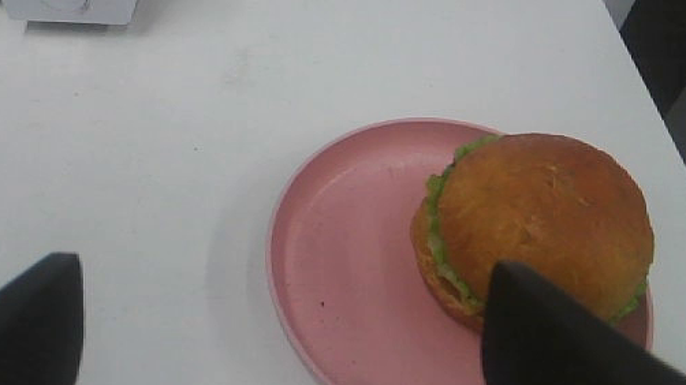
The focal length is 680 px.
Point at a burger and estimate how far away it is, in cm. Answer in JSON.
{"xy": [537, 221], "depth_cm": 31.4}
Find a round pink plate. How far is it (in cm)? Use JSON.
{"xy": [360, 277], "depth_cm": 38.8}
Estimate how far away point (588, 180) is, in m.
0.323
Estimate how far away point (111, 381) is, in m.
0.351
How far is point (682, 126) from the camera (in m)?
0.714
